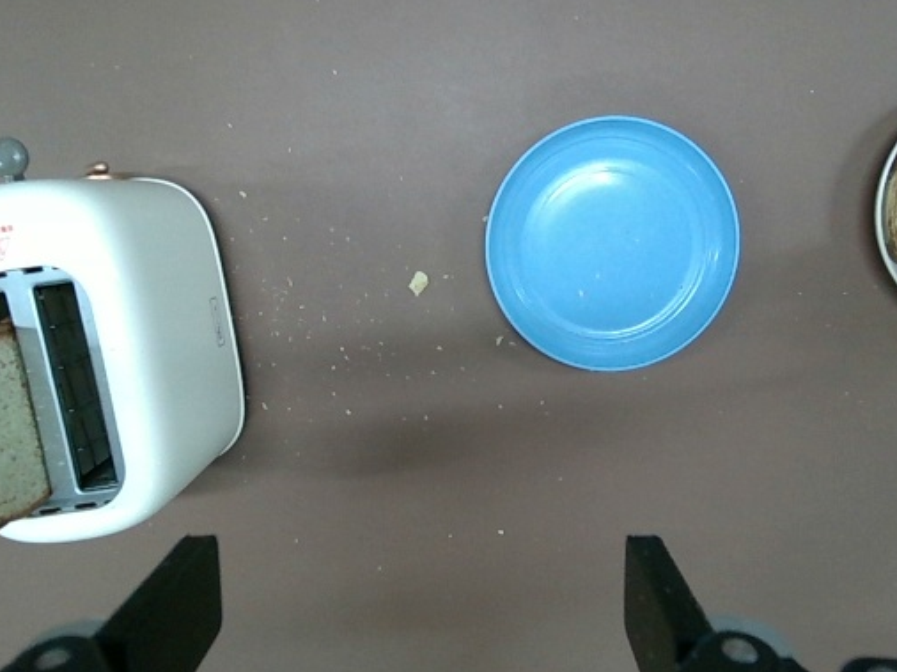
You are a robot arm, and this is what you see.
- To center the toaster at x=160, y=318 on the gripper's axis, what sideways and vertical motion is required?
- Left: 18 cm, up: 2 cm.
